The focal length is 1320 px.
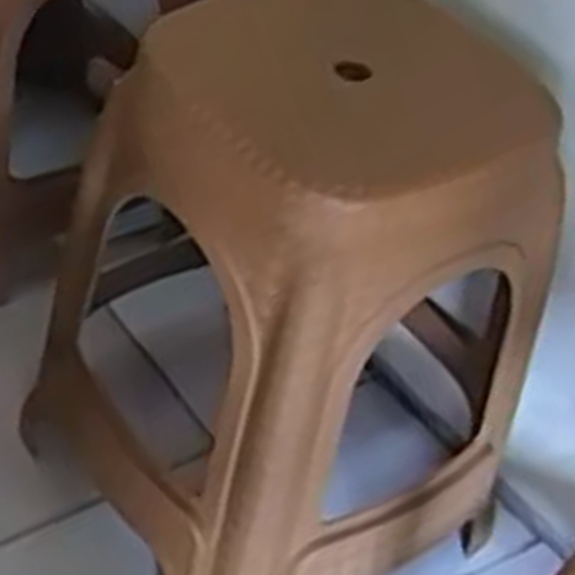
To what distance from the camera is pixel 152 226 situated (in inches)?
56.91

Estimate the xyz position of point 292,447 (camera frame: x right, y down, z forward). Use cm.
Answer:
(0.3, 11.4, 97.4)

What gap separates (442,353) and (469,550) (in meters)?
0.18

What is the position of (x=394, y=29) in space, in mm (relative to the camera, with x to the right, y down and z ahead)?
(88, -212, 1087)

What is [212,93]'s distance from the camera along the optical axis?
0.92 m

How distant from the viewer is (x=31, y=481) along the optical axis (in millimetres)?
1223

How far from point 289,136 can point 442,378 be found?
50.7 centimetres

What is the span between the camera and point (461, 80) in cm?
106.4

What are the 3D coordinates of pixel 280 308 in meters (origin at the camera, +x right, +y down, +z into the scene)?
(-0.005, 0.014, 0.922)

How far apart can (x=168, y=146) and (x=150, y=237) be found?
0.49m

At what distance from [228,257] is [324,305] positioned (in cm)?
8.4

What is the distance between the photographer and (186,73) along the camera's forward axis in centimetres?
94.3

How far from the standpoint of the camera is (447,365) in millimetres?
1326

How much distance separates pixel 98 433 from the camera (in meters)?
1.14

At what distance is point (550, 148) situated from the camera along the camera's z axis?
1.04 m

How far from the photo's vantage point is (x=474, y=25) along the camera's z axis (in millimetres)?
1081

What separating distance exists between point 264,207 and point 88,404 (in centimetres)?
34.0
